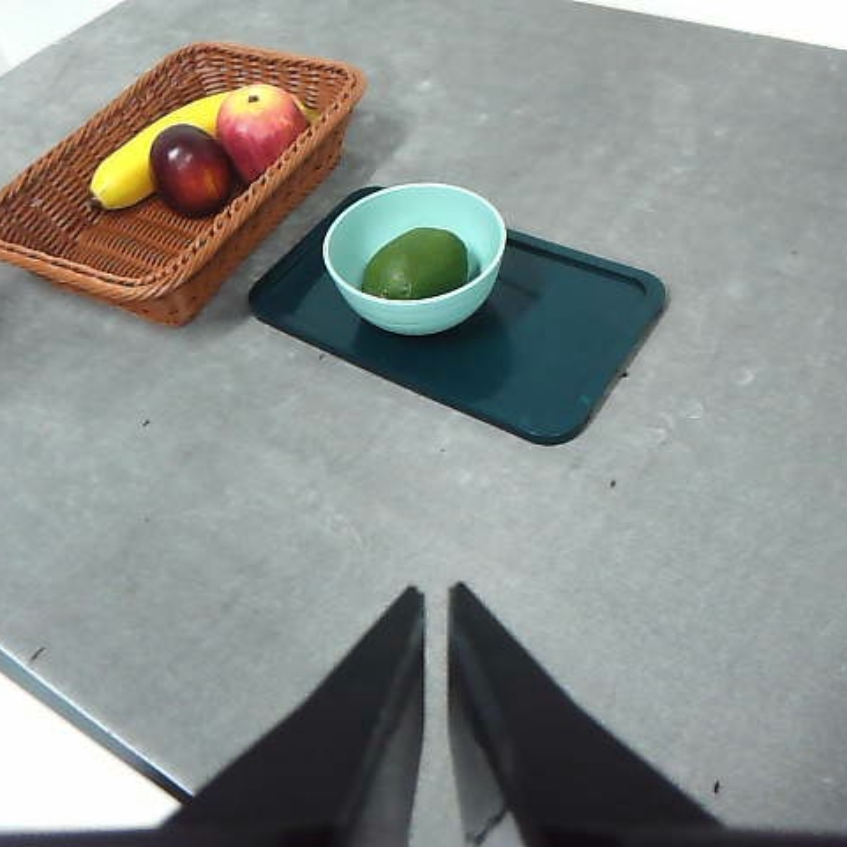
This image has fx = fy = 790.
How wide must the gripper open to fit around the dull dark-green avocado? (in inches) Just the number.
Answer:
2.6
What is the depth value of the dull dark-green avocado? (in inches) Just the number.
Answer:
20.3
